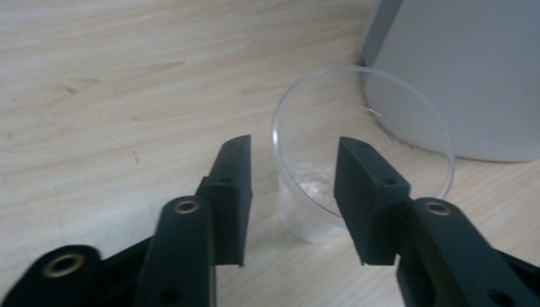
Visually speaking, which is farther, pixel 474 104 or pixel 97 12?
pixel 97 12

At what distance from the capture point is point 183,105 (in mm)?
233

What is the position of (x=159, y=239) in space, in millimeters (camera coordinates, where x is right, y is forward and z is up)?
(-24, 62, -19)

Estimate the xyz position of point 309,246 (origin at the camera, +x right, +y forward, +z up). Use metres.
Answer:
(0.025, 0.182, -0.059)

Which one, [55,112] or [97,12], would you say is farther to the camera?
[97,12]

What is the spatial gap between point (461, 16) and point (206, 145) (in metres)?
0.181

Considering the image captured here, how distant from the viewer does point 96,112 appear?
0.220 m

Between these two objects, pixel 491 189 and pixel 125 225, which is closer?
pixel 125 225

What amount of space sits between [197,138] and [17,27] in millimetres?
212

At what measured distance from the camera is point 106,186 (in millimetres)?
188

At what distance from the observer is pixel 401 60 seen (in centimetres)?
20.8

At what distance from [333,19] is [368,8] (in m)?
0.057

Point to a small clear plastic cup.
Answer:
[313, 188]

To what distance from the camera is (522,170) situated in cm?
23.7

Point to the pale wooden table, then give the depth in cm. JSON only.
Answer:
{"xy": [106, 77], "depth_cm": 24.0}

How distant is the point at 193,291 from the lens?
50 mm

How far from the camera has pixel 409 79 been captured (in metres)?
0.208

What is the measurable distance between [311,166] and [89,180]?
149 millimetres

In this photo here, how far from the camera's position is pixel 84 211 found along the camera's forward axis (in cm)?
17.8
